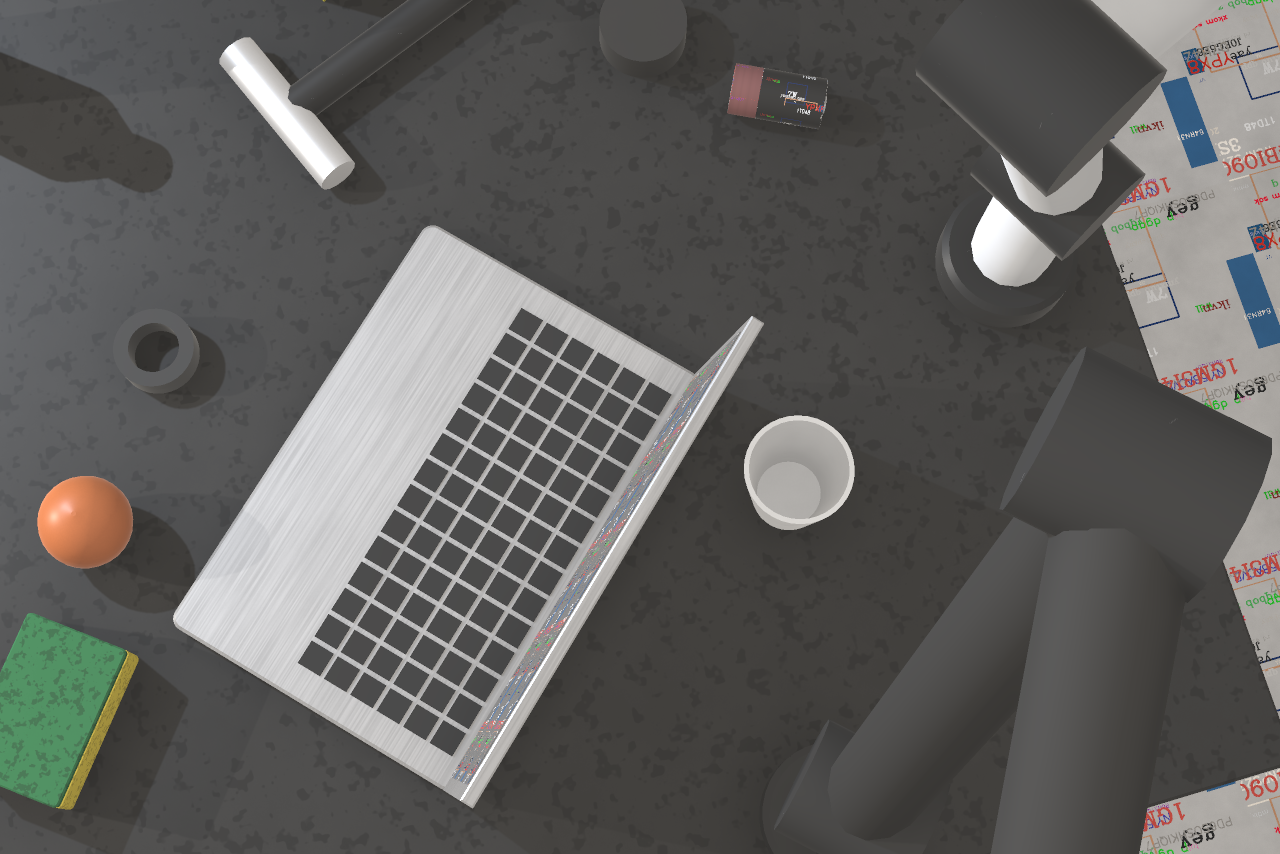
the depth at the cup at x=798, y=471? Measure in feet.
4.2 ft
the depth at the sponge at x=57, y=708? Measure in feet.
4.0 ft
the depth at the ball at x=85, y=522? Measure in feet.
4.0 ft
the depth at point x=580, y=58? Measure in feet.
4.4 ft
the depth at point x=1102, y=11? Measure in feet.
2.6 ft
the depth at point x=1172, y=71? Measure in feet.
7.5 ft
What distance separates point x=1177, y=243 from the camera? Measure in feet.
7.4 ft
